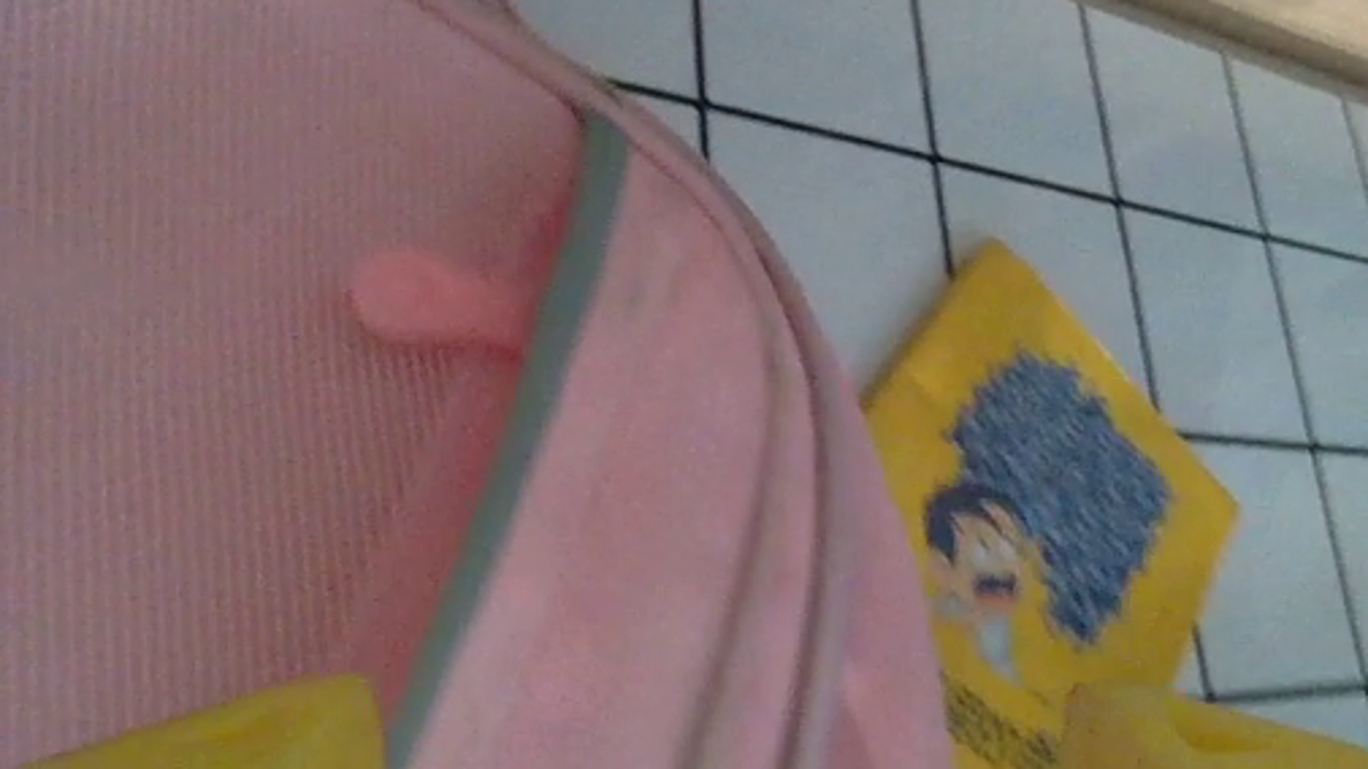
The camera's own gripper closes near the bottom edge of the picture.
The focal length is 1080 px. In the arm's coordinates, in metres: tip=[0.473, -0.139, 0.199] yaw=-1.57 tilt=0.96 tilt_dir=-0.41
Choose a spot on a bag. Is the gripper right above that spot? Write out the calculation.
Bag: at (304, 334)
Spot straight below the gripper: (496, 745)
Error right in the picture ≈ -0.031 m
Error up in the picture ≈ 0.055 m
Picture right, in the arm's axes = (cos(yaw), sin(yaw)) = (cos(-1.57), sin(-1.57)) = (0.001, -1.000)
Picture up, in the arm's axes = (-sin(yaw), cos(yaw)) = (1.000, 0.001)
Move = error right × picture right + error up × picture up = -0.031 × (0.001, -1.000) + 0.055 × (1.000, 0.001) = (0.055, 0.031) m
Target = tip + move = (0.473, -0.139) + (0.055, 0.031) = (0.528, -0.108) m
Length of the move = √(0.055² + 0.031²) = 0.063 m
Lined up (within 0.02 m)? 0.063 ≥ 0.02, so no
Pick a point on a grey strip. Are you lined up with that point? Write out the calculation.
Grey strip: at (605, 144)
Spot straight below the gripper: (496, 745)
Error right in the picture ≈ 0.008 m
Error up in the picture ≈ 0.091 m
Picture right, in the arm's axes = (cos(yaw), sin(yaw)) = (cos(-1.57), sin(-1.57)) = (0.001, -1.000)
Picture up, in the arm's axes = (-sin(yaw), cos(yaw)) = (1.000, 0.001)
Move = error right × picture right + error up × picture up = 0.008 × (0.001, -1.000) + 0.091 × (1.000, 0.001) = (0.091, -0.008) m
Target = tip + move = (0.473, -0.139) + (0.091, -0.008) = (0.564, -0.147) m
Length of the move = √(0.091² + (-0.008)²) = 0.091 m
Lined up (within 0.02 m)? 0.091 ≥ 0.02, so no
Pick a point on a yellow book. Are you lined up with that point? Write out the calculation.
Yellow book: at (1068, 523)
Spot straight below the gripper: (496, 745)
Error right in the picture ≈ 0.232 m
Error up in the picture ≈ 0.076 m
Picture right, in the arm's axes = (cos(yaw), sin(yaw)) = (cos(-1.57), sin(-1.57)) = (0.001, -1.000)
Picture up, in the arm's axes = (-sin(yaw), cos(yaw)) = (1.000, 0.001)
Move = error right × picture right + error up × picture up = 0.232 × (0.001, -1.000) + 0.076 × (1.000, 0.001) = (0.076, -0.232) m
Target = tip + move = (0.473, -0.139) + (0.076, -0.232) = (0.549, -0.371) m
Length of the move = √(0.076² + (-0.232)²) = 0.244 m
Lined up (within 0.02 m)? 0.244 ≥ 0.02, so no
